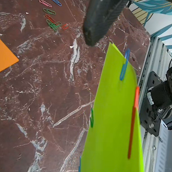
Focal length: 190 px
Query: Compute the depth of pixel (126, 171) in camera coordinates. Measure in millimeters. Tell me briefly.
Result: 86 mm.
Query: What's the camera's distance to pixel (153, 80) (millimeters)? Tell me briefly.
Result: Roughly 565 mm from the viewpoint.
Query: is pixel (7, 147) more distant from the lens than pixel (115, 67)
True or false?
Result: true
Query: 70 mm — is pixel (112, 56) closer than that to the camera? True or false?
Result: false
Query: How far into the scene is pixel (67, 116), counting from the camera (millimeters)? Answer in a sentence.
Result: I'd estimate 359 mm.
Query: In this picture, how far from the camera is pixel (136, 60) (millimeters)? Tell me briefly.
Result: Roughly 566 mm.
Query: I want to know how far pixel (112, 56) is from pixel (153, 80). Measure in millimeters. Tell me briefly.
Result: Looks like 464 mm.
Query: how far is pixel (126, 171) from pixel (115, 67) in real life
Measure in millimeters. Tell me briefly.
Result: Roughly 66 mm in a straight line.
